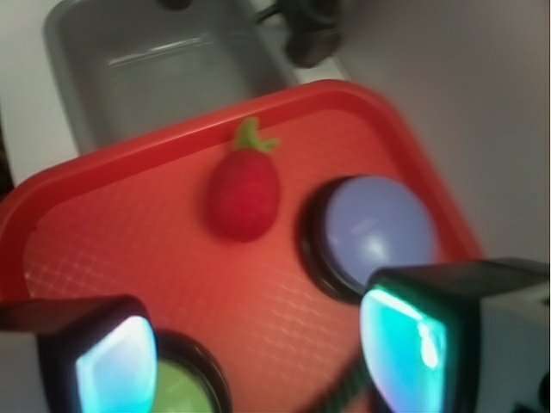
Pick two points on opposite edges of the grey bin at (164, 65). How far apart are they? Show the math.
Actual size ≈ 16.3 cm
Edge pixels: (56, 83), (252, 18)
Size in pixels = √((252 − 56)² + (83 − 18)²) = 206 px
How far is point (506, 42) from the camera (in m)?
0.14
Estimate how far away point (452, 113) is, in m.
0.18
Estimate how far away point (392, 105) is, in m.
0.21
